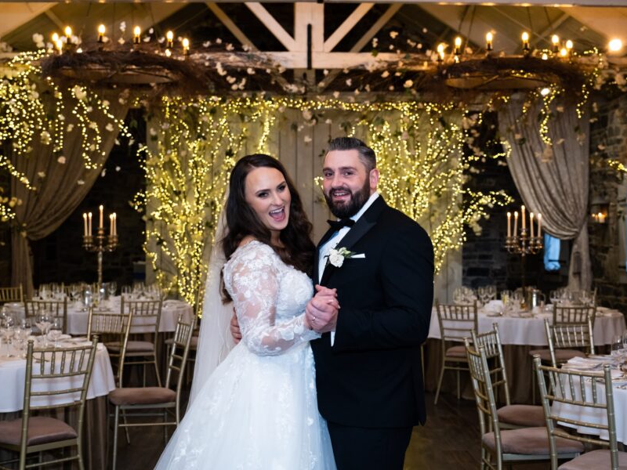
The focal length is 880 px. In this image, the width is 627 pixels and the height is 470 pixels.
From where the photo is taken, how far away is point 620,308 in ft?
33.5

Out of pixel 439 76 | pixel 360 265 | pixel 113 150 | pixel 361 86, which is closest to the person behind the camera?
pixel 360 265

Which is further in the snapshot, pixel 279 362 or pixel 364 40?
pixel 364 40

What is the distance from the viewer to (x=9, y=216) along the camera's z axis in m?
9.74

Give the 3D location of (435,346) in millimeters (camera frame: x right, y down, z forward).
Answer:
(1251, 1147, 9048)

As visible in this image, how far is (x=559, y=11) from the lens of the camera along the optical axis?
9.74m

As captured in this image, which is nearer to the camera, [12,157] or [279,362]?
[279,362]

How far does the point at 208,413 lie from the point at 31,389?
2.21 m

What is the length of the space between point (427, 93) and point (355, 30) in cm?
371

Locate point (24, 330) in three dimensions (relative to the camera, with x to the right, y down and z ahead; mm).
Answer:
(-1868, 621, 5682)

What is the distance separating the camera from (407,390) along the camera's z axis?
9.95 ft

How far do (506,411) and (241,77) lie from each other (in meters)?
7.07

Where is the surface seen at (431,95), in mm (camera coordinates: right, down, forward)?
(1272, -1501, 9509)

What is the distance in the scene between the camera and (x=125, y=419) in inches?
263

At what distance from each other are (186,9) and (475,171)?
15.5 feet

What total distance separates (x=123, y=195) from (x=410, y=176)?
609cm

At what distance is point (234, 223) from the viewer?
3435 mm

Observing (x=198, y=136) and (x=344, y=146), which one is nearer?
(x=344, y=146)

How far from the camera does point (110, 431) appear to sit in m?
6.96

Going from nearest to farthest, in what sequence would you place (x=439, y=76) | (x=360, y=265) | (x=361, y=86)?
(x=360, y=265), (x=439, y=76), (x=361, y=86)

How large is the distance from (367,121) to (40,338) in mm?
5634

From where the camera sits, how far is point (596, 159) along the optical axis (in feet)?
35.2

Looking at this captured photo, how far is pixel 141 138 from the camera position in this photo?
13.0m
